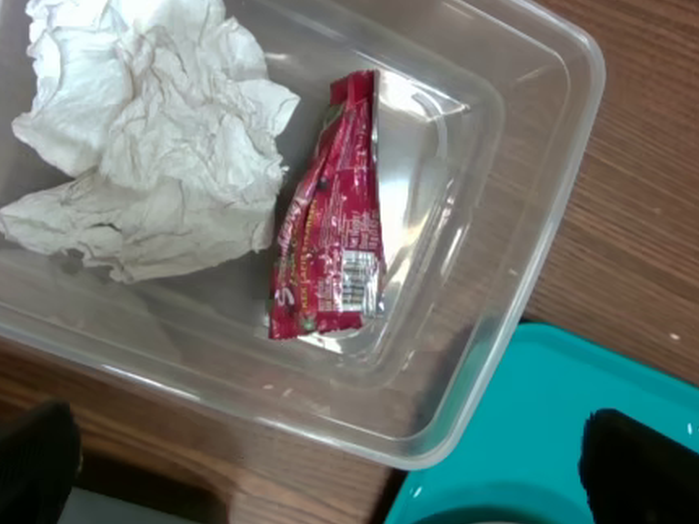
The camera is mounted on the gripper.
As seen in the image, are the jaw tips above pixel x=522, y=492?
yes
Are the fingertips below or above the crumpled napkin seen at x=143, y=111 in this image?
below
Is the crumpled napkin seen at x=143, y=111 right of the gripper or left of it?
left
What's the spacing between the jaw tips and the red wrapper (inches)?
roughly 6.9 inches
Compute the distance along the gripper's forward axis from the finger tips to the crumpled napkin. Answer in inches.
roughly 6.9 inches
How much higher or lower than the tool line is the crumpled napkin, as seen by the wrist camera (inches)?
up 0.8 inches
